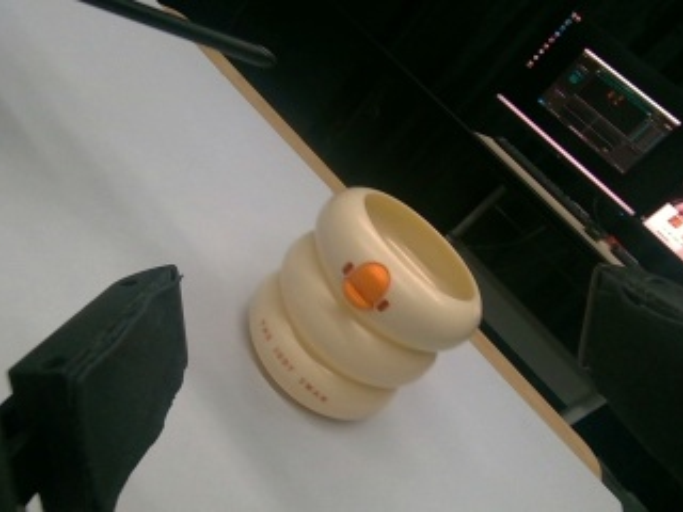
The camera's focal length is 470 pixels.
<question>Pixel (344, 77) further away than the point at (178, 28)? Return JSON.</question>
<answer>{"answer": true}</answer>
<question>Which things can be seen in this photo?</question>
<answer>Cream container, white table, dark gripper jaws, thin black stick, lit screen</answer>
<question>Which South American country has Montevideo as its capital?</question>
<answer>Montevideo is the capital of Uruguay.</answer>
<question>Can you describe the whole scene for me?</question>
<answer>A cream container shaped like stacked rings, with an orange beak and small eyes, stands on a white tabletop between two dark gripper jaws. A thin black stick shows at the top of the view. The background is dark, with a lit screen on another desk, and the whole view is tilted.</answer>
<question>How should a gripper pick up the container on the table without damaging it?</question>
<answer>Close gently around its rounded sides and lift it straight up, keeping it upright.</answer>
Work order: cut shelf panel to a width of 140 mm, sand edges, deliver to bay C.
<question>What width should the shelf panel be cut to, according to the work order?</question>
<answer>The shelf panel should be cut to a width of 140 mm.</answer>
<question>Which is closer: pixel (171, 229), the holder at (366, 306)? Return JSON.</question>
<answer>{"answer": "holder at (366, 306)"}</answer>
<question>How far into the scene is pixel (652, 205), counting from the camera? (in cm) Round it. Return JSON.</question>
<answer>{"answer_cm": 147}</answer>
